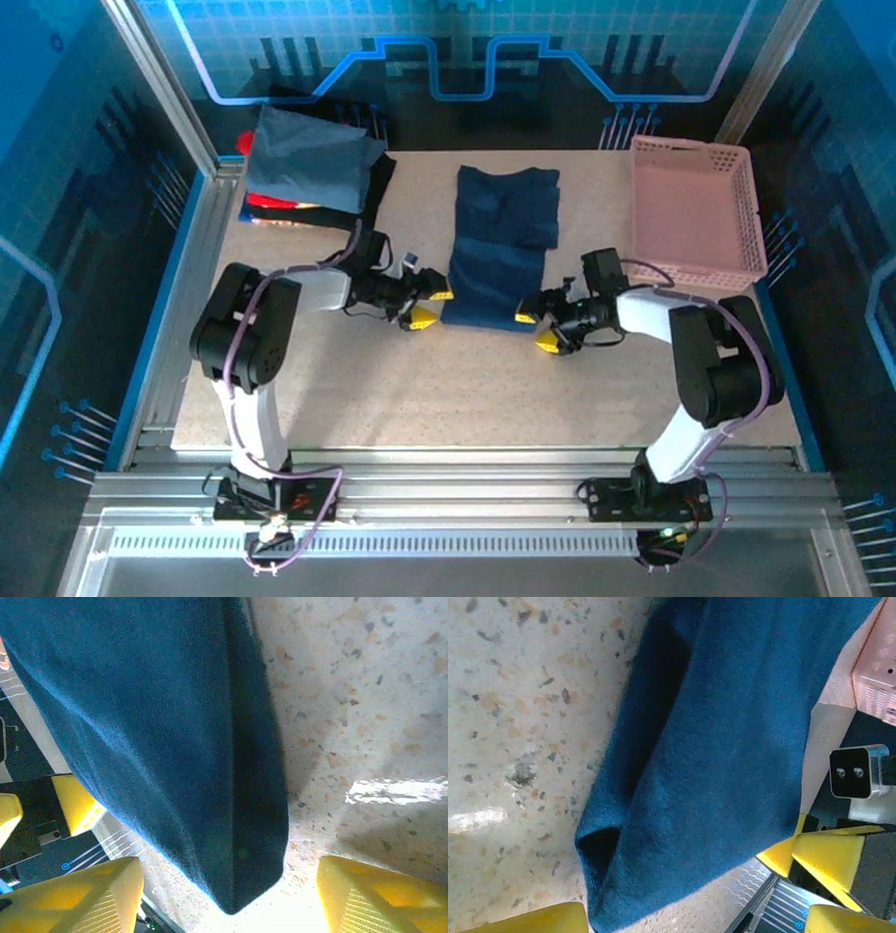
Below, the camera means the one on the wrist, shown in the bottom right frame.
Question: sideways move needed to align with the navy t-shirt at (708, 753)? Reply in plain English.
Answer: My estimate is 0.4 centimetres to the right.

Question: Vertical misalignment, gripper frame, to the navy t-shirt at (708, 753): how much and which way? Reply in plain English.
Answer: 3.7 centimetres up relative to the gripper axis.

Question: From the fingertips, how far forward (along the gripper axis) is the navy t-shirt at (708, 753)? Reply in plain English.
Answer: The navy t-shirt at (708, 753) is 3.3 centimetres ahead.

